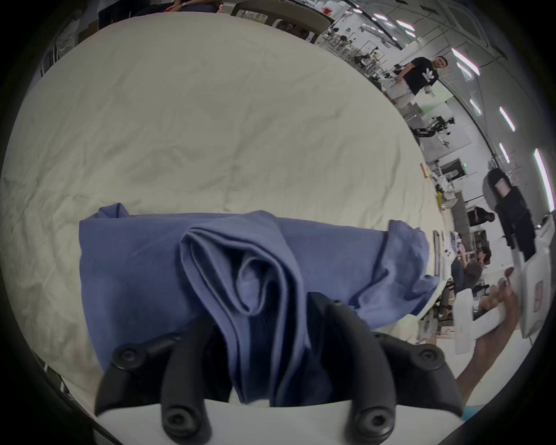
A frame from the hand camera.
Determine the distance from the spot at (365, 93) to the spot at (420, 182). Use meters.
I get 0.356 m.
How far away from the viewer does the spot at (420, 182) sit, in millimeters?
It's about 400 mm away.
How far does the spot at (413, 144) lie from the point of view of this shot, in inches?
21.6 in or so.
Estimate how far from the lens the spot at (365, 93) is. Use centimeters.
It's 39.1 cm away.
